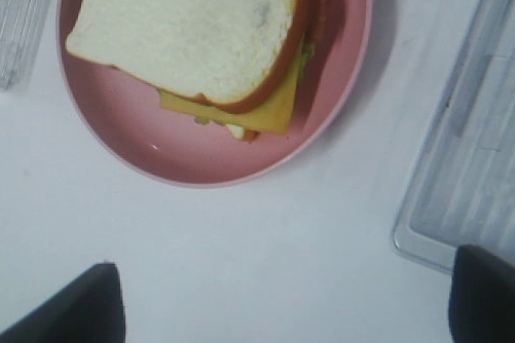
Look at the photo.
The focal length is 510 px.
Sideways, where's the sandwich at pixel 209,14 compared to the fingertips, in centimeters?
left 3.3 centimeters

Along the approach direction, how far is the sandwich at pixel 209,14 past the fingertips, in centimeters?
19.4 centimeters

